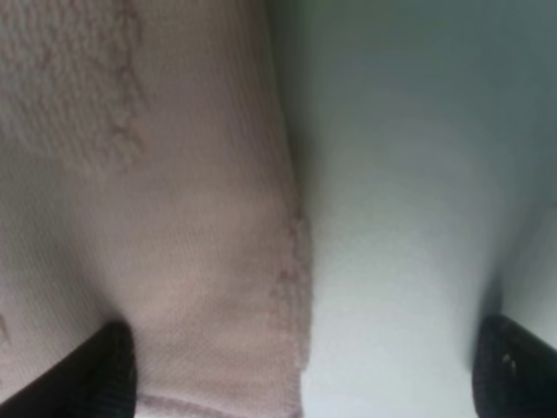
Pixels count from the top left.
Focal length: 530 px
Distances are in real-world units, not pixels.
1. If I drew a straight line from the point at (526, 116) to the point at (476, 314), how long would it be? Tell me briefly.
I'd say 0.041 m.
2. quick q: the point at (133, 273) under 0.05 m from the cam? Write 1 for yes and 0 for no.
0
3. Guess how far the point at (476, 314) is from the lens. Tell me briefly.
Maybe 0.109 m.
